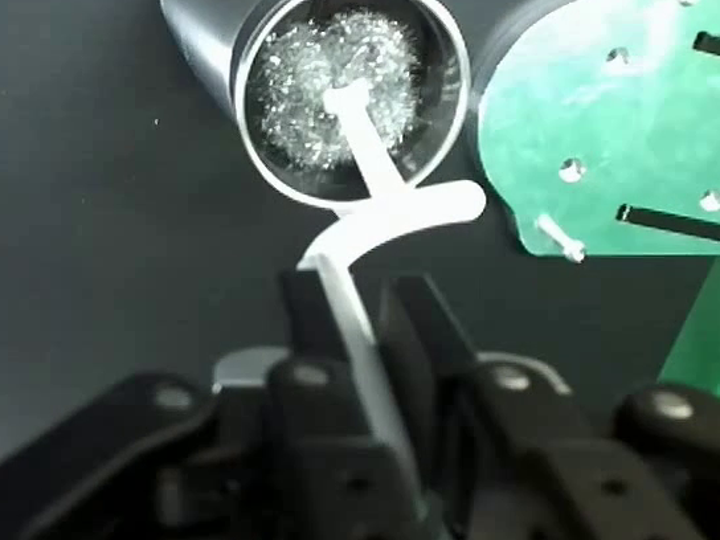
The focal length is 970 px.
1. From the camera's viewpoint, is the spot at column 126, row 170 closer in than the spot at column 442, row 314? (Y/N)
N.
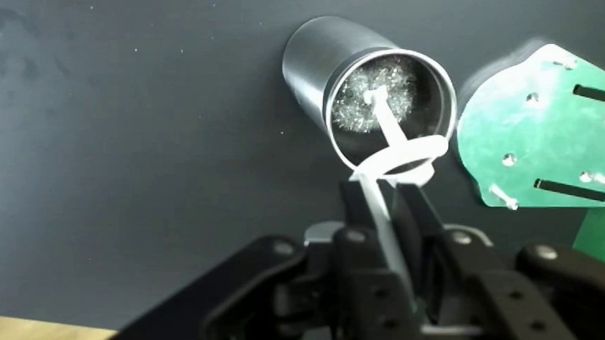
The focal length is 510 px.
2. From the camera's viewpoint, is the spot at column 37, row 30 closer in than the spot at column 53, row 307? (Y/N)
Y.
